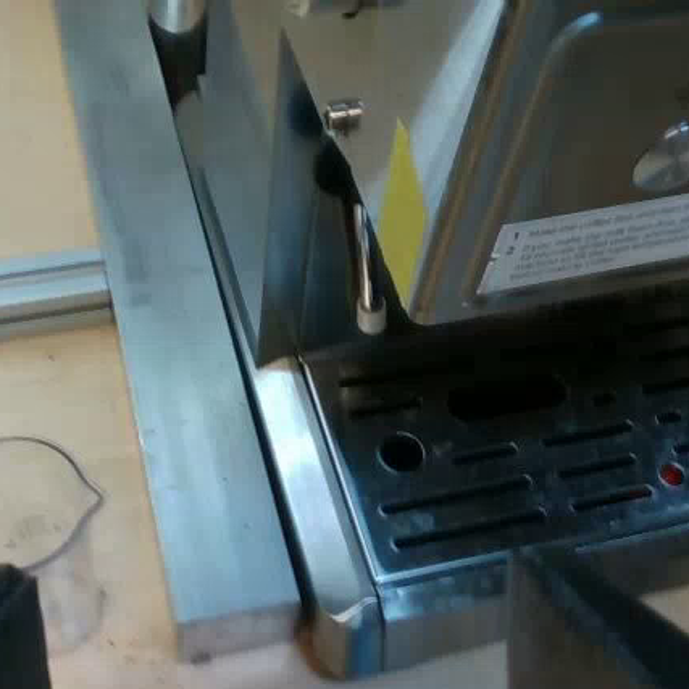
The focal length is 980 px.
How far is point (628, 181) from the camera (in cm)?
20.7
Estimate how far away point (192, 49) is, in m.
0.56
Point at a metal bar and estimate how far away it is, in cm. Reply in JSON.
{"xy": [221, 541], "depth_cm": 40.3}
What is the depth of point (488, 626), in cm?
41.2
